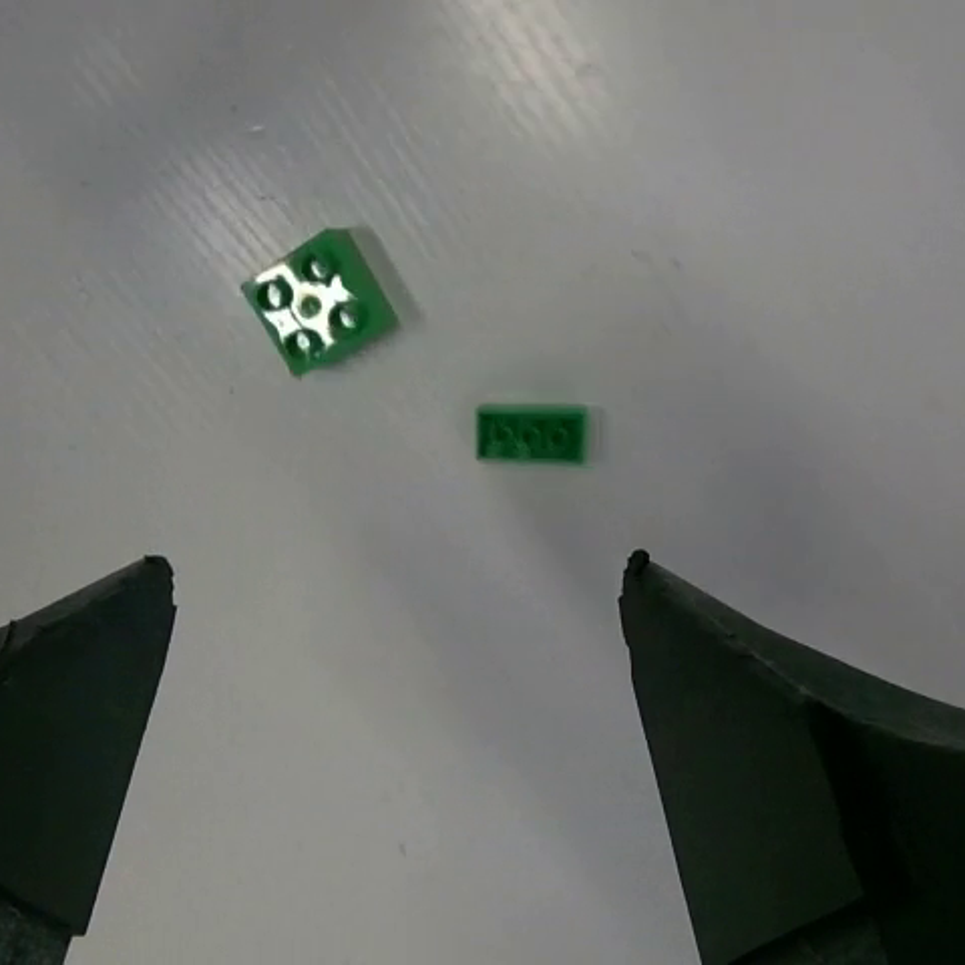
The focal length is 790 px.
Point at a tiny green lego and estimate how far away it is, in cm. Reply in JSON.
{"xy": [318, 300], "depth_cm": 22.2}
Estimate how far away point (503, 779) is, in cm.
27.9
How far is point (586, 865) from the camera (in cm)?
28.3
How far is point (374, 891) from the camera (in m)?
0.307
